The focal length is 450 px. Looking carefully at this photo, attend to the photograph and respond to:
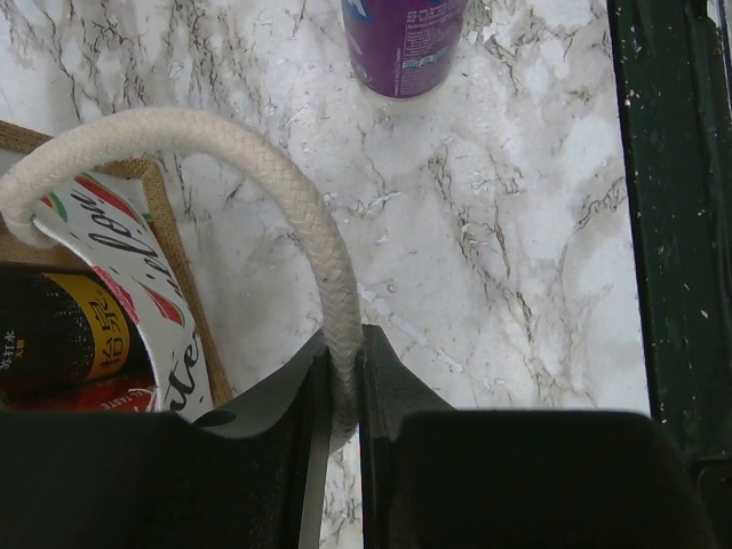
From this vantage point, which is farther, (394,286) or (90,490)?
(394,286)

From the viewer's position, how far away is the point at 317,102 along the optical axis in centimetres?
28.2

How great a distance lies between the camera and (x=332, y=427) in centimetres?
12.7

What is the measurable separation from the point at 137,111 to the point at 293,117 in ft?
0.602

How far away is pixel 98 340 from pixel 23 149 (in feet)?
0.289

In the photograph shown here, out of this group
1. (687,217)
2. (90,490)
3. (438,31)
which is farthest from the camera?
(687,217)

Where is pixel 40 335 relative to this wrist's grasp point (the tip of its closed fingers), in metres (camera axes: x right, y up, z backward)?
(-0.116, -0.002, -0.016)

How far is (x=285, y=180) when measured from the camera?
105mm

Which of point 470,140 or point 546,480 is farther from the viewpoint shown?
point 470,140

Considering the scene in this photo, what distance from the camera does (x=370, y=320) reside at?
27.5 centimetres

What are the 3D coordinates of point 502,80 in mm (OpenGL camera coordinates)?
(82, 124, -276)

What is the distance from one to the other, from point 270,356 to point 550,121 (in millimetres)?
225

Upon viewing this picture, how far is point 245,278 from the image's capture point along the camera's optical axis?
0.280m

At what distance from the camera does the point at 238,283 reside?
0.280 m

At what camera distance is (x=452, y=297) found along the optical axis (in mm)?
272

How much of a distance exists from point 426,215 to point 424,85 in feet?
0.248

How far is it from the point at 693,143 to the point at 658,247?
0.067 m

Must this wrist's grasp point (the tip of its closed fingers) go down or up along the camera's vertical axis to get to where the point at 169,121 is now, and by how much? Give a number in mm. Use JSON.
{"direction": "up", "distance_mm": 57}

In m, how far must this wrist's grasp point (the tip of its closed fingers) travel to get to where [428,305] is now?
0.131

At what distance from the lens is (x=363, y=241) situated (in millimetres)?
277

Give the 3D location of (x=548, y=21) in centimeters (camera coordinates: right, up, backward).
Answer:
(11.1, 16.1, -27.5)

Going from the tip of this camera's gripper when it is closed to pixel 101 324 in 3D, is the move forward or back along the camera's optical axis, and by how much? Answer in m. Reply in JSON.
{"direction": "forward", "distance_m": 0.046}

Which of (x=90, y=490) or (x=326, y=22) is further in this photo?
(x=326, y=22)

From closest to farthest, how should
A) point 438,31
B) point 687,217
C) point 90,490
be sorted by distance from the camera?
point 90,490, point 438,31, point 687,217

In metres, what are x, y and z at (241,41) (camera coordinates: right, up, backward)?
(-0.083, 0.154, -0.286)

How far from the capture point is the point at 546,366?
26.8cm

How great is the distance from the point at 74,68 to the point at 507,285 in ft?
1.026
